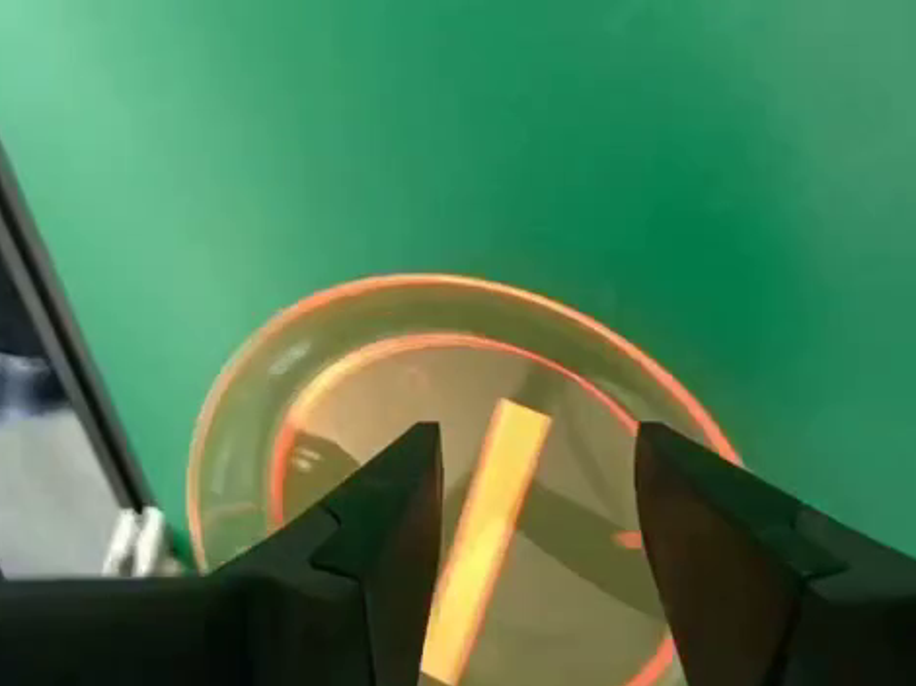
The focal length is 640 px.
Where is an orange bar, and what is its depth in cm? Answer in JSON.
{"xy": [486, 509], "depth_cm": 17.2}
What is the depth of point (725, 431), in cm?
14.8
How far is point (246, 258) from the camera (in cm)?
17.4
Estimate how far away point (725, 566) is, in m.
0.08
